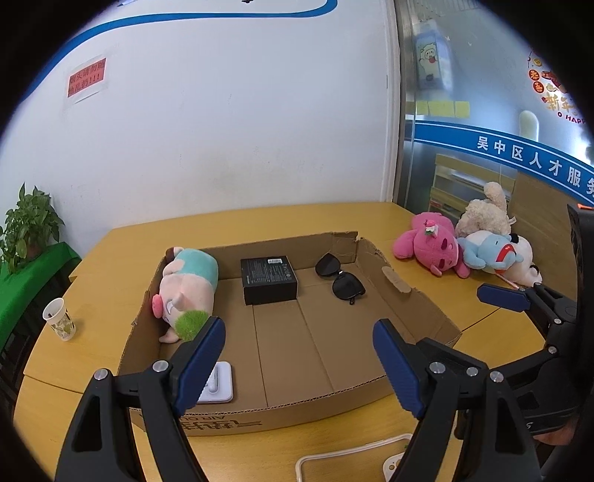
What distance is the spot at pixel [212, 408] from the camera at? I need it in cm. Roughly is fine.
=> 23
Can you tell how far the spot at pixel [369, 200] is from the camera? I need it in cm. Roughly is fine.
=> 102
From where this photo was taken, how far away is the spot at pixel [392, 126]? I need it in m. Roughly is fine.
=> 0.85
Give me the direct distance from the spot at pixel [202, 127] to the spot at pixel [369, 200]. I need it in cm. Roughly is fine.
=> 79
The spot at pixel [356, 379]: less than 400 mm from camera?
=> Yes.
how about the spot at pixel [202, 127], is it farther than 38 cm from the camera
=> Yes.
